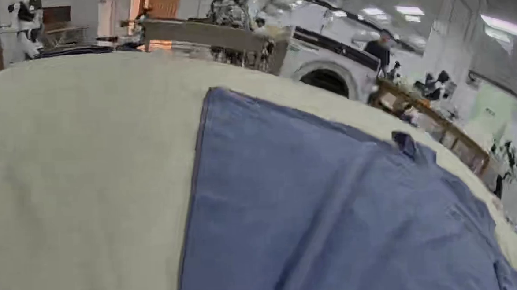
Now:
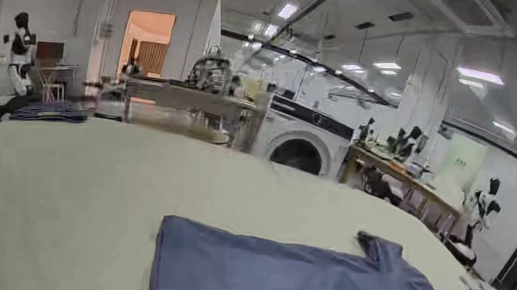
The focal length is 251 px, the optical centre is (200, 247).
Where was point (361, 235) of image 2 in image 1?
[395, 133]
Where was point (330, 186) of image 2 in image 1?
[360, 106]
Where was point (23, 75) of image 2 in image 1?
[33, 39]
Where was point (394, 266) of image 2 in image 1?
[430, 163]
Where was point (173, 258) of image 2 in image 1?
[220, 112]
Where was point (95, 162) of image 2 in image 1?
[129, 68]
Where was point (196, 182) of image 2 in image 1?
[230, 81]
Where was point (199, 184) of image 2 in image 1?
[233, 82]
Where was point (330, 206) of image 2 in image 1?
[362, 116]
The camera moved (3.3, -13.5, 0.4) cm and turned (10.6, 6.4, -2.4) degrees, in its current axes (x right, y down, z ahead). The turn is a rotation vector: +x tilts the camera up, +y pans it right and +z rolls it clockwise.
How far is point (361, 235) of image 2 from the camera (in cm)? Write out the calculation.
Match in image 1: (395, 133)
Lens distortion: too large to triangulate
Depth ~ 54.0 cm
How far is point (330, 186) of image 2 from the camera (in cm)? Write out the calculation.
Match in image 1: (360, 106)
Lens distortion: too large to triangulate
Depth ~ 92.4 cm
